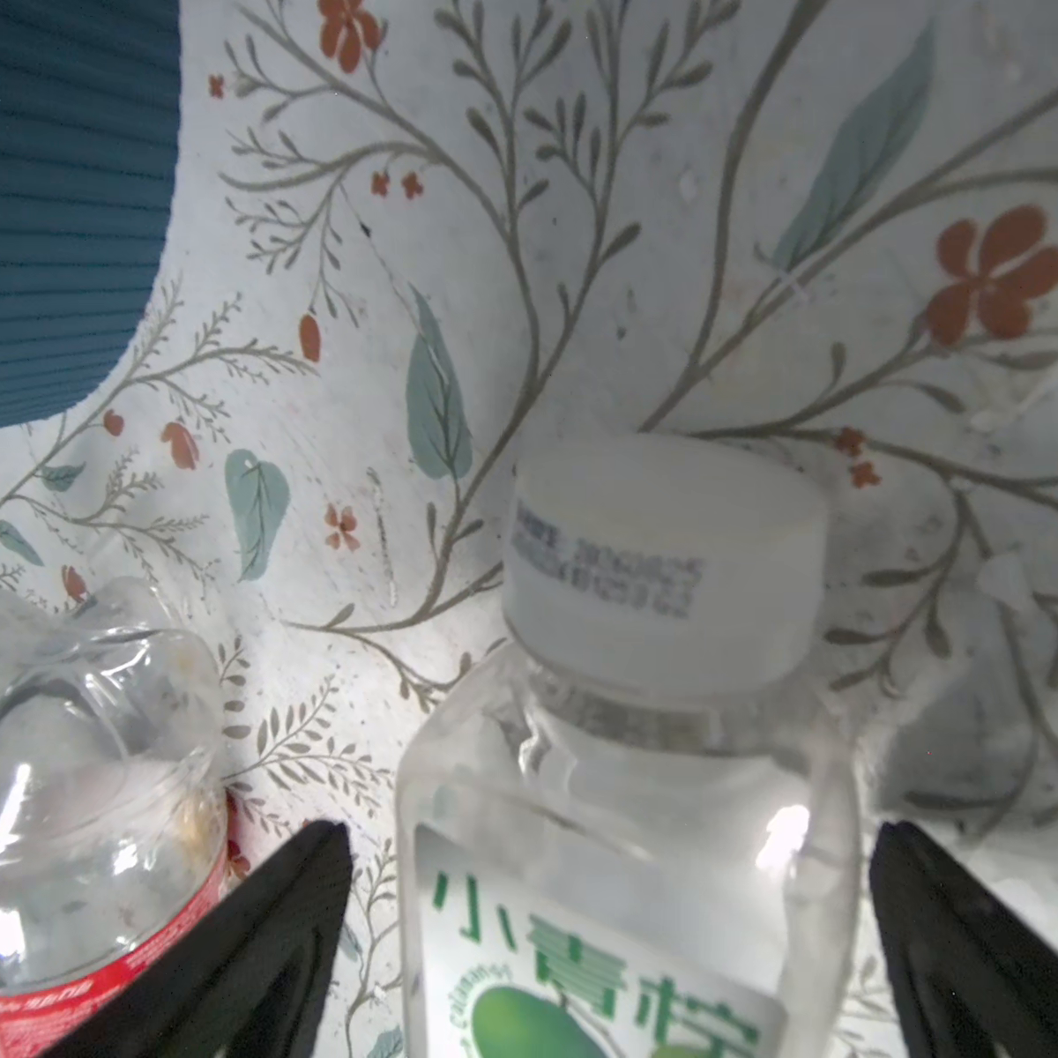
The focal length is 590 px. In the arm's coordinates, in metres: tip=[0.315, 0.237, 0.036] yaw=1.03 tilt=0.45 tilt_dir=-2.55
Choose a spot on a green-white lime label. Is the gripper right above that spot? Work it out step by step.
Green-white lime label: at (540, 982)
Going straight down, the gripper lands at: (605, 855)
Offset right in the picture ≈ -0.001 m
Offset up in the picture ≈ -0.005 m
Picture right, in the arm's axes = (cos(yaw), sin(yaw)) = (cos(1.03), sin(1.03)) = (0.515, 0.857)
Picture up, in the arm's axes = (-sin(yaw), cos(yaw)) = (-0.857, 0.515)
Move = offset right * picture right + offset up * picture up = -0.001 * (0.515, 0.857) + (-0.005) * (-0.857, 0.515) = (0.004, -0.003) m
Target = tip + move = (0.315, 0.237) + (0.004, -0.003) = (0.319, 0.234) m
Distance to move = sqrt(0.004^2 + (-0.003)^2) = 0.005 m
Lined up (within 0.02 m)? 0.005 < 0.02, so yes
